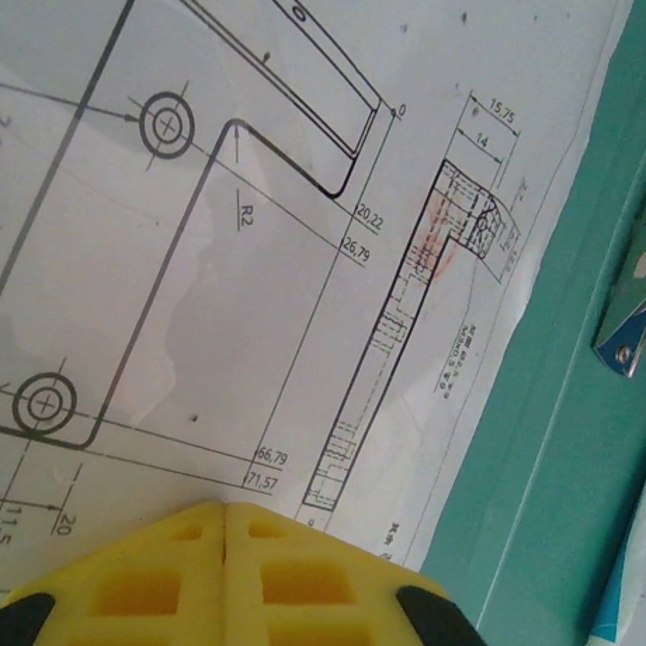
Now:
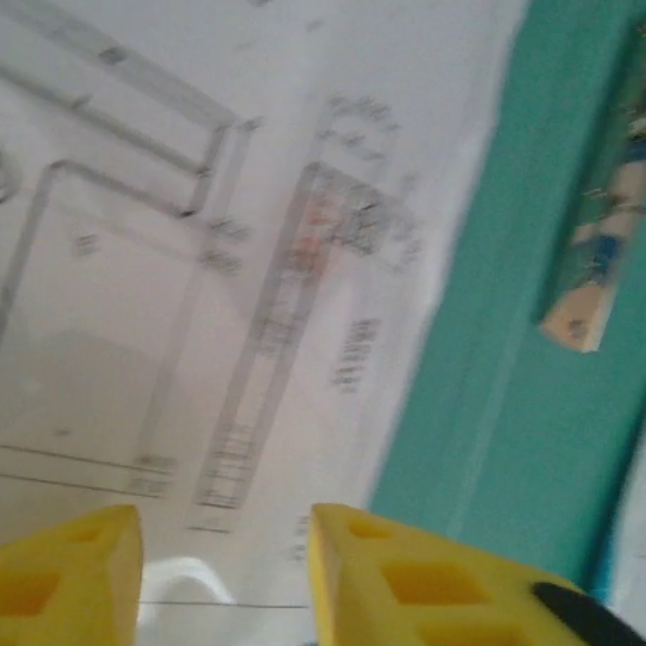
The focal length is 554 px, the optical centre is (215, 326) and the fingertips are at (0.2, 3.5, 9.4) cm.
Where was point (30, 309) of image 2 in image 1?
[185, 278]
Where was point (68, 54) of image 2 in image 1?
[261, 3]
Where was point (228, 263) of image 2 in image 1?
[360, 252]
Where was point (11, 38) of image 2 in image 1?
out of view
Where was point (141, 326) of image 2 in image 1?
[277, 310]
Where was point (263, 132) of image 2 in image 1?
[407, 121]
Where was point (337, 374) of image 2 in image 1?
[437, 378]
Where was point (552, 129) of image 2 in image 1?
[622, 159]
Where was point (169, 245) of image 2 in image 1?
[314, 225]
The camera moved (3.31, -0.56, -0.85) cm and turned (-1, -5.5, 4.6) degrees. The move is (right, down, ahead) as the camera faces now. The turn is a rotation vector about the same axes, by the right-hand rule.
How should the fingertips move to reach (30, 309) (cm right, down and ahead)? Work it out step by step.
Match in image 1: (185, 278)
Lens distortion: small
Without the rotation = (185, 278) rotated by (1, 5.5, -4.6) degrees = (234, 269)
Disparity in x = 234 − 30 = 204 px
Pixels from centre = 234 − 215 = 19 px
Depth = (focal length × move right − pixels from centre × move ahead) ÷ disparity = (554 × 3.31 − 19 × (-0.85)) ÷ 204 = (1833.74 − (-16.15)) ÷ 204 = 1849.89 ÷ 204 = 9.1 cm
Right of the camera = (x − centre x) × depth ÷ focal length = (30 − 215) × 9.1 ÷ 554 = -3.0 cm
Down from the camera = (y − centre y) × depth ÷ focal length = (309 − 326) × 9.1 ÷ 554 = -0.3 cm
From the fingertips = (right, down, depth) − fingertips = (-3.0, -0.3, 9.1) − (0.2, 3.5, 9.4) = (-3.2, -3.8, -0.3) cm
Would the fingertips close on that exact spot? no
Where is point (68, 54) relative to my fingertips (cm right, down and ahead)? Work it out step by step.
Match in image 1: (261, 3)
Lens distortion: small
Without the rotation = (261, 3) rotated by (1, 5.5, -4.6) degrees = (289, -18)
Disparity in x = 289 − 68 = 221 px
Pixels from centre = 289 − 215 = 74 px
Depth = (focal length × move right − pixels from centre × move ahead) ÷ disparity = (554 × 3.31 − 74 × (-0.85)) ÷ 221 = (1833.74 − (-62.9)) ÷ 221 = 1896.64 ÷ 221 = 8.6 cm
Right of the camera = (x − centre x) × depth ÷ focal length = (68 − 215) × 8.6 ÷ 554 = -2.3 cm
Down from the camera = (y − centre y) × depth ÷ focal length = (54 − 326) × 8.6 ÷ 554 = -4.2 cm
From the fingertips = (right, down, depth) − fingertips = (-2.3, -4.2, 8.6) − (0.2, 3.5, 9.4) = (-2.5, -7.7, -0.8) cm
Would the fingertips close on that exact spot? no
